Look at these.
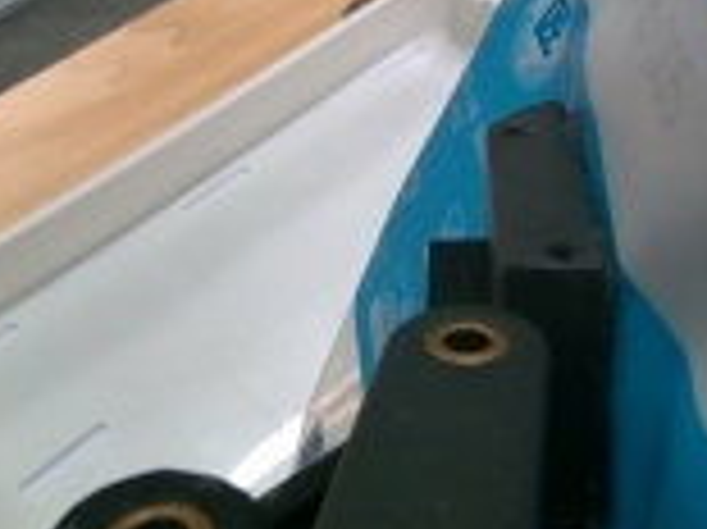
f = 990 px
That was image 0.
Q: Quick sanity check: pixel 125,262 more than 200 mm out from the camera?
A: Yes
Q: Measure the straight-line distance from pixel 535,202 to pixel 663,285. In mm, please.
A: approx 16 mm
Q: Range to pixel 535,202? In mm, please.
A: Pixel 535,202 sits about 92 mm away.
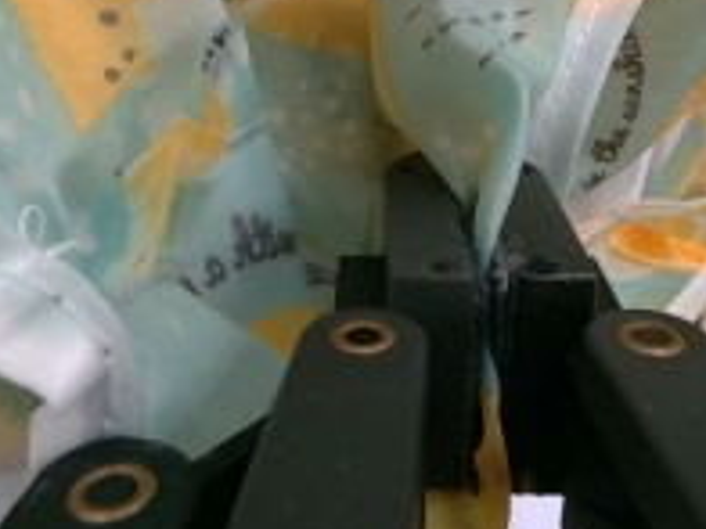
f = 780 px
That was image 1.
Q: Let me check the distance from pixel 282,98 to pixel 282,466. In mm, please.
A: That's roughly 61 mm.
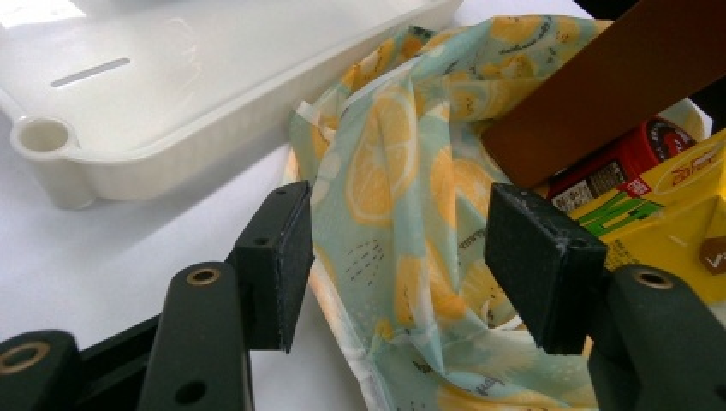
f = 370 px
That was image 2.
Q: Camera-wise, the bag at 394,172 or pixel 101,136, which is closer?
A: Closer: the bag at 394,172
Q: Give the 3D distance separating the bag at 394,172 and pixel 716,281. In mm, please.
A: That's roughly 128 mm.
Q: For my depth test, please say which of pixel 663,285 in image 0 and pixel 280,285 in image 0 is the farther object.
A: Looks like pixel 280,285 in image 0.
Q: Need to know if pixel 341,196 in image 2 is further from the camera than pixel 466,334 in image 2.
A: Yes
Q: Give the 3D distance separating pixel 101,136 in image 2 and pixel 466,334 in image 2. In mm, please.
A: I get 168 mm.
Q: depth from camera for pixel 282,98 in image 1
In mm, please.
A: About 106 mm.
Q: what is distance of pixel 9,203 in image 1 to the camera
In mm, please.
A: It's about 81 mm away.
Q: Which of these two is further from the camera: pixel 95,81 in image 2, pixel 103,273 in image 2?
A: Pixel 95,81 in image 2 is farther.
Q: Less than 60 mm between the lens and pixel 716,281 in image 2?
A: No
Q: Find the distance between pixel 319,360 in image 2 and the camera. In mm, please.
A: Approximately 156 mm.
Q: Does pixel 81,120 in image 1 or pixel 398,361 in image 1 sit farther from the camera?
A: Pixel 81,120 in image 1.
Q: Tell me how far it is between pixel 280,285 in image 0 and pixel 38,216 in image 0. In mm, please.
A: My estimate is 98 mm.
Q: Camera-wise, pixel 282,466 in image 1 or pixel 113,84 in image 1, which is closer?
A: That would be pixel 282,466 in image 1.
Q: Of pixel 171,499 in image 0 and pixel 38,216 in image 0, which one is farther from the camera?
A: Pixel 38,216 in image 0 lies farther out.
